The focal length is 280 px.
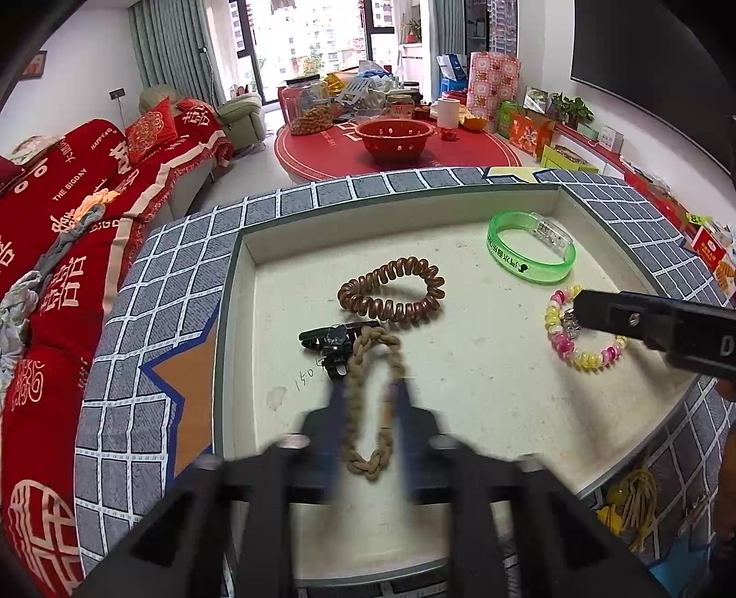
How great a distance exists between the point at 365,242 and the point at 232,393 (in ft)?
0.464

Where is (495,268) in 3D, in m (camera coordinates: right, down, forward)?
(0.087, -0.032, 0.184)

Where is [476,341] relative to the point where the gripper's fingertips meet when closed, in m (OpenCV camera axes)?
(0.059, -0.020, 0.020)

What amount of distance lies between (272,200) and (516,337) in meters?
0.264

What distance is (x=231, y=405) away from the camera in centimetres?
11.8

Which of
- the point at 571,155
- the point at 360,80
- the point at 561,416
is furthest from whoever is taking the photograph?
the point at 571,155

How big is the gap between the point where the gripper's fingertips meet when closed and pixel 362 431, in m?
0.021

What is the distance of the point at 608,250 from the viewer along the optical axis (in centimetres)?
17.2

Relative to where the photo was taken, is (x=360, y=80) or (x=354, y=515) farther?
(x=360, y=80)

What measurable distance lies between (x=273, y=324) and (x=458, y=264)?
13.0 centimetres

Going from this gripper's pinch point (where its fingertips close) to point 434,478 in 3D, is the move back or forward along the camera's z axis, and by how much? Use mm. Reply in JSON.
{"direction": "back", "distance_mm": 61}

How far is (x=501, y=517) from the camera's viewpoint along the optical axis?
0.303 feet

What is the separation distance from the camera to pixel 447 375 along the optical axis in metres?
0.141

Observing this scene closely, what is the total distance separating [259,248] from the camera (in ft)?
0.642

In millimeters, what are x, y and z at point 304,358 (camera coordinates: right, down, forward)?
(-37, 24, 154)

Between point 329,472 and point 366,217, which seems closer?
point 329,472

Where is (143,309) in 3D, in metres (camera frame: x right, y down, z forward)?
(-0.208, -0.005, 0.197)

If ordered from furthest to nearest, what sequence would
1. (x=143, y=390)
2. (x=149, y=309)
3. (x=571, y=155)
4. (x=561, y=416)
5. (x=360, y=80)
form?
(x=571, y=155)
(x=360, y=80)
(x=149, y=309)
(x=143, y=390)
(x=561, y=416)

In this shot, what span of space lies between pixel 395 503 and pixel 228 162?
91.42 inches

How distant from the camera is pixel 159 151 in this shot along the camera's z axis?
1039mm

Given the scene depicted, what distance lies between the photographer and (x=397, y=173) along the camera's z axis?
11.35 inches

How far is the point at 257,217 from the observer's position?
261mm

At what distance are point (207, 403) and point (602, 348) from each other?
249mm

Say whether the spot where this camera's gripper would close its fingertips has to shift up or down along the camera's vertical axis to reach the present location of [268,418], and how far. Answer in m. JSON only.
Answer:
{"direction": "down", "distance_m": 0.019}

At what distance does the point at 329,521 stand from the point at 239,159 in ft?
8.124

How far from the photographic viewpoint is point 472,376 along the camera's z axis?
0.455 feet
